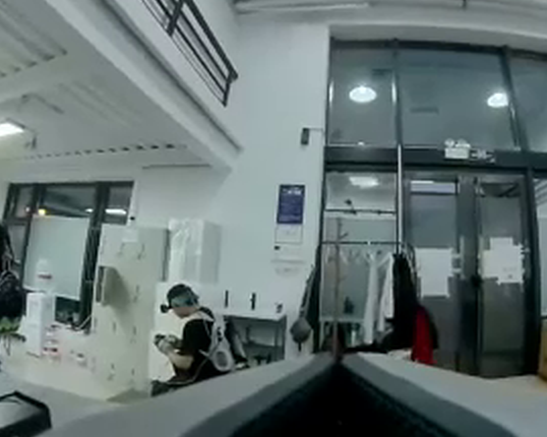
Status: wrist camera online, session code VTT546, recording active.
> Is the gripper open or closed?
The gripper looks closed, with its two jaws meeting near the bottom middle of the view.
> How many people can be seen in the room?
Just one person.
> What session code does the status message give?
The session code is VTT546.
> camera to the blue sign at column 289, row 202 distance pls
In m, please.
Roughly 3.59 metres from the viewpoint.
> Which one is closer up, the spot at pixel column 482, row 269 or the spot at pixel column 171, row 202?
The spot at pixel column 482, row 269.
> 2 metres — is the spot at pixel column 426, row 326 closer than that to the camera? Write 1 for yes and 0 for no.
0
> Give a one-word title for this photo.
Workshop
